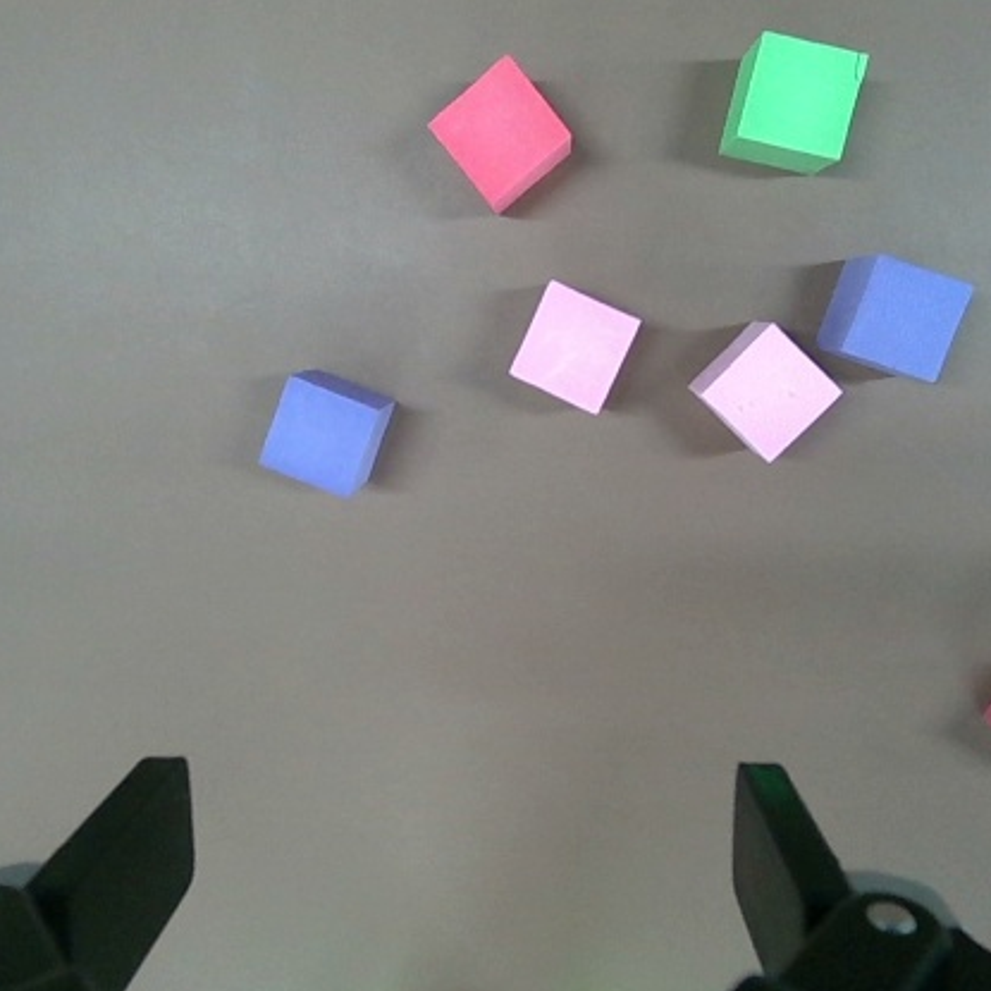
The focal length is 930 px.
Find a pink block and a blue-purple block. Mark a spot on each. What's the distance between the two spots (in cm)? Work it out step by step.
Pink block: at (500, 132), depth ~ 53.7 cm
Blue-purple block: at (899, 311), depth ~ 54.3 cm
Gap across the image ~ 25.6 cm
Depth gap = 54.3 - 53.7 = 0.6 cm
Straight-line distance = sqrt(gap across the image**2 + depth gap**2) = sqrt(25.6**2 + 0.6**2) = 25.6 cm
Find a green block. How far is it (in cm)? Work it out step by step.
Location: (796, 84)
Edges: (734, 89), (850, 118)
Size in the image = sqrt((850 - 734)**2 + (118 - 89)**2) = 120 px
True size ~ 6.9 cm
Depth = focal length * true size / size in the image = 930 * 6.9 / 120 = 53.5 cm
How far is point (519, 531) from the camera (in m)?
0.635
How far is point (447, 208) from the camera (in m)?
0.602
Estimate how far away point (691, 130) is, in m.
0.589
